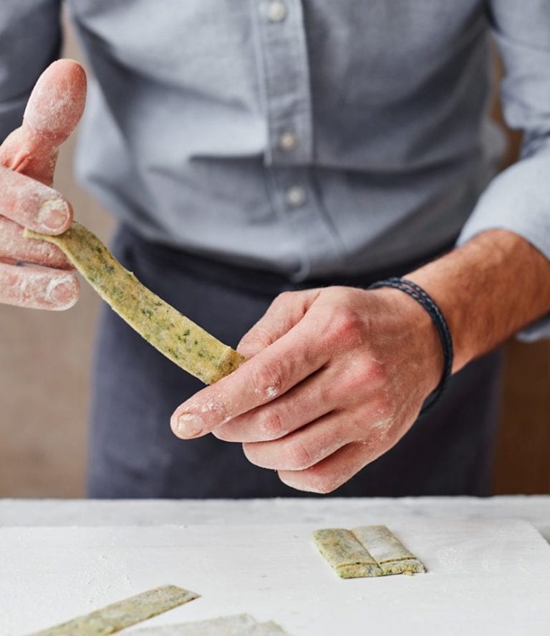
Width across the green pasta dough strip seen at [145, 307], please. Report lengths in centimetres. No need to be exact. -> That'd be about 2 cm.
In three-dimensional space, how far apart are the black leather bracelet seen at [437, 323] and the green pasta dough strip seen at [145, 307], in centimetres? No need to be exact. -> That's roughly 17 cm.
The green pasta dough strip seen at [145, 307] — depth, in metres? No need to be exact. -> 0.71 m from the camera.
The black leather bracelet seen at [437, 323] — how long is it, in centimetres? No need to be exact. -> Estimated 7 cm.
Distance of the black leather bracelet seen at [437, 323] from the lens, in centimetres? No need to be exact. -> It's roughly 77 cm from the lens.
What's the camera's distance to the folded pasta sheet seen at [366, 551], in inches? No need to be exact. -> Maybe 29 in.
